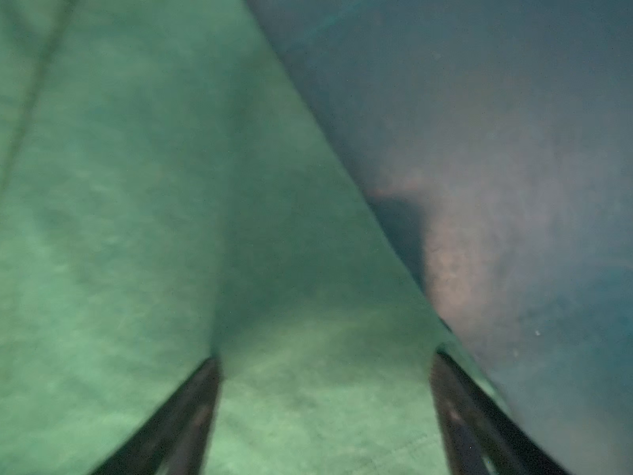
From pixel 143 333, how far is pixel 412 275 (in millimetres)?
96

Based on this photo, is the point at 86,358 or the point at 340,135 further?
the point at 86,358

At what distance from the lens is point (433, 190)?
0.080 metres

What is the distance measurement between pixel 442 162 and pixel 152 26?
0.283 feet

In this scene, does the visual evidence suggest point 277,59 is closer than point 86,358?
Yes

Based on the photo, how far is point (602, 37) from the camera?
6.6 cm

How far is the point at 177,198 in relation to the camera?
0.267 feet

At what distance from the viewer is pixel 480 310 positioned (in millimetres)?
92

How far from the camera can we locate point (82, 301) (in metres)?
0.091

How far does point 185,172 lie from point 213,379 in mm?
63

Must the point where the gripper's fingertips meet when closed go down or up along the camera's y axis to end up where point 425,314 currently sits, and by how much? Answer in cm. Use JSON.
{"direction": "up", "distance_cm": 2.1}

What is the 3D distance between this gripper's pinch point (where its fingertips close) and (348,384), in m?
0.015

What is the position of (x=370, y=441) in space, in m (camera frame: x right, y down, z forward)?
(0.022, 0.076, 0.111)

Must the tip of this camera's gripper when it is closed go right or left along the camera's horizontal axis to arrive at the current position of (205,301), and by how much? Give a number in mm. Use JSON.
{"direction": "left", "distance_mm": 38}

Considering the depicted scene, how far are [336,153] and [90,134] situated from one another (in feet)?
0.232

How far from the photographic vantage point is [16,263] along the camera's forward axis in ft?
0.283

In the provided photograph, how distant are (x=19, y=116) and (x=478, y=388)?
147mm

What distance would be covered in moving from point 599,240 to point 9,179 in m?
0.181

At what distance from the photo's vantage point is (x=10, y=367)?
99 mm

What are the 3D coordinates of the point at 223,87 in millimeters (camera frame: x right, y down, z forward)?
(-26, -39, 72)

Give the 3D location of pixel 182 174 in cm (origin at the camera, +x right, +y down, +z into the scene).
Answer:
(-4.0, -1.8, 7.9)

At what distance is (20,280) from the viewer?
0.088 m

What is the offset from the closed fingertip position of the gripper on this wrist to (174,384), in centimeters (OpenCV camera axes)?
(-5.3, 0.6, 0.7)

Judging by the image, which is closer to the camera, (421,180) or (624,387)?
(421,180)

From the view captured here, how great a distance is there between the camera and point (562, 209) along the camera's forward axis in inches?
3.17
